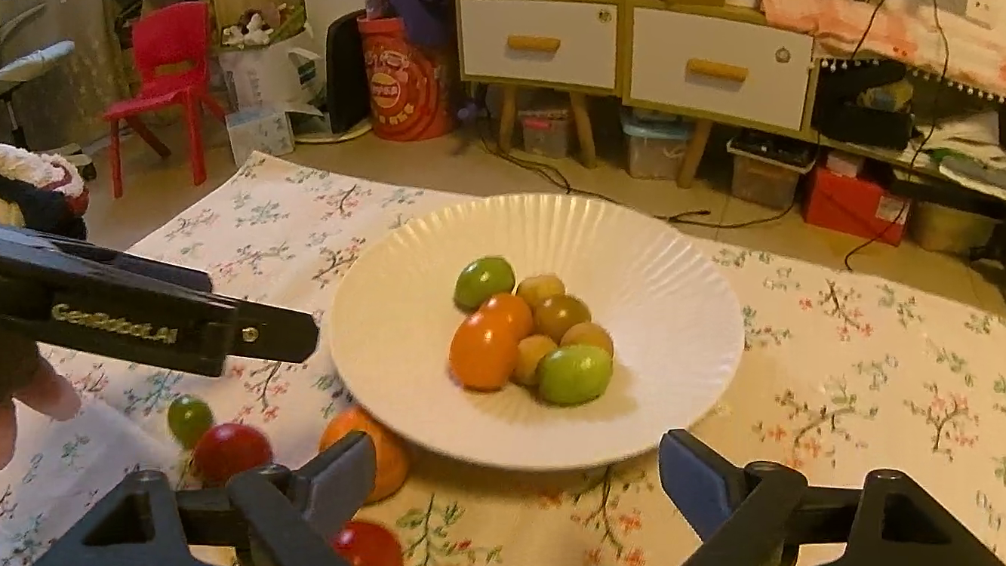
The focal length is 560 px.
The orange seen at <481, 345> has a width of 32 millimetres.
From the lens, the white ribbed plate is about 301 millimetres away.
